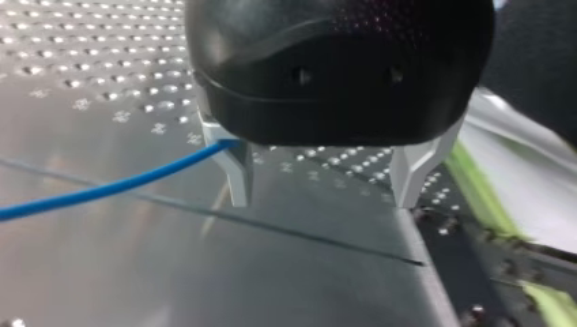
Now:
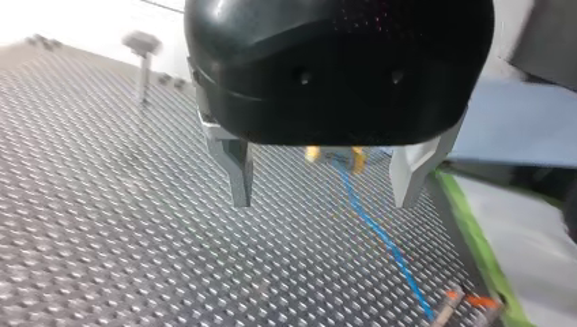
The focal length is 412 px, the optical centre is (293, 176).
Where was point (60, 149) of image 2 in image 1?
out of view
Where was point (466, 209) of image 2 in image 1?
hidden
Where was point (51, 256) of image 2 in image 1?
out of view
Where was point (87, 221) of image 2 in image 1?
out of view
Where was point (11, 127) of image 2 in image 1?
out of view
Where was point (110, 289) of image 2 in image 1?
out of view
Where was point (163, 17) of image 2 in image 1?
out of view
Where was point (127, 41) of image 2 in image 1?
out of view
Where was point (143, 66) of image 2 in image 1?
out of view
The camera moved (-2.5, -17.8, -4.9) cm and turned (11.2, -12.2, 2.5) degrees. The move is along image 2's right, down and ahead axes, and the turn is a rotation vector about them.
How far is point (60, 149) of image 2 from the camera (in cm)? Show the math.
In image 1: out of view, so can't triangulate
Estimated depth ~ 51.9 cm
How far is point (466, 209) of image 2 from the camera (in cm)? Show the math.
In image 1: hidden, so can't triangulate
Estimated depth ~ 73.1 cm
